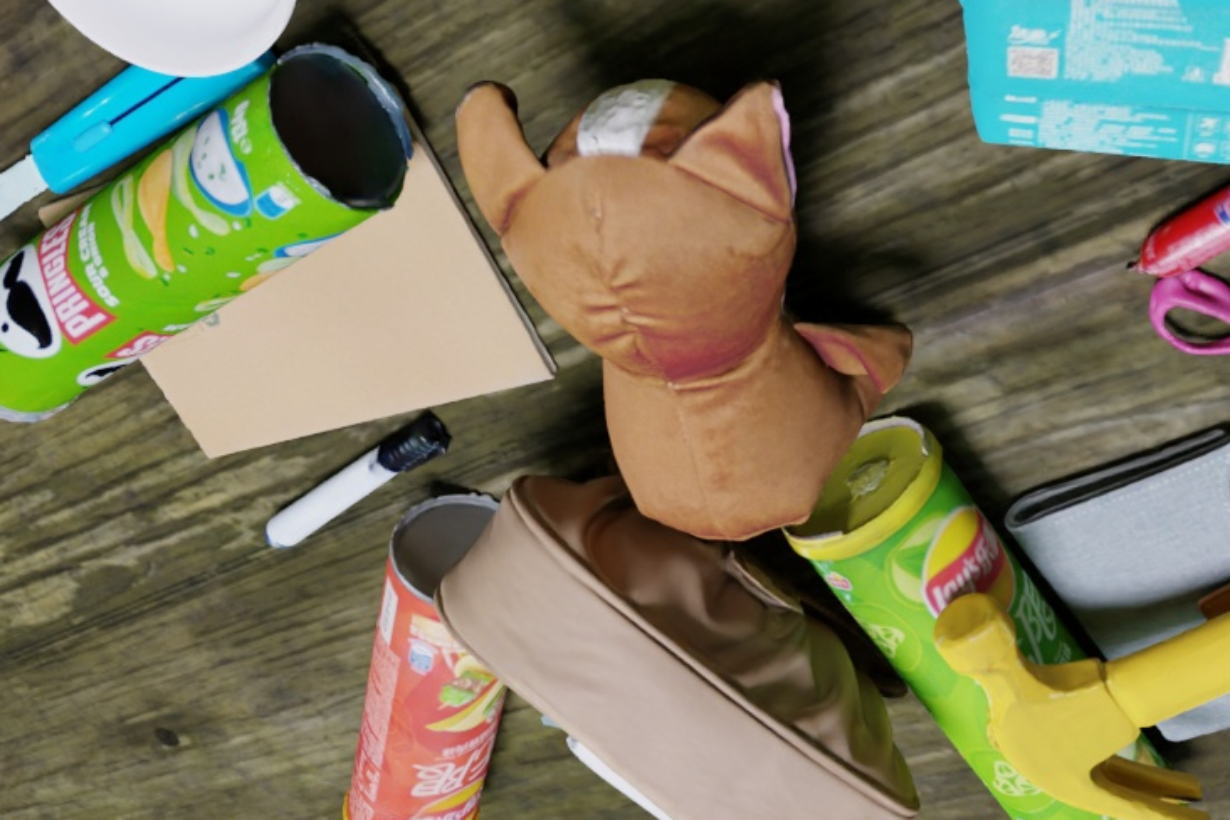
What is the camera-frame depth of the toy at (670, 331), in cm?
55.3
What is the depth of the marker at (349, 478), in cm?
73.6
